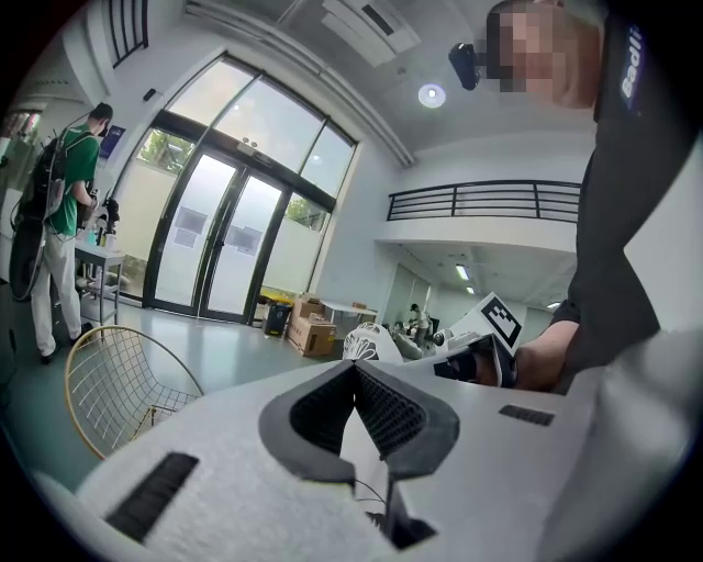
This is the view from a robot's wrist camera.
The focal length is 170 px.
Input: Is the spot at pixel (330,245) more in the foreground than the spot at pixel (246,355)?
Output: No
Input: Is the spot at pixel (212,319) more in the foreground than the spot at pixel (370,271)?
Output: Yes
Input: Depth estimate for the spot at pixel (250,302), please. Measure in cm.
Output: 242 centimeters
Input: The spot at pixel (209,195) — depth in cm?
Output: 178 centimeters
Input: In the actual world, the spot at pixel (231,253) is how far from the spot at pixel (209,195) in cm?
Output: 91 centimeters
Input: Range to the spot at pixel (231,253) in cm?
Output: 215 centimeters
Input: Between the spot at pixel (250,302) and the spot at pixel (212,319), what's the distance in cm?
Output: 66 centimeters
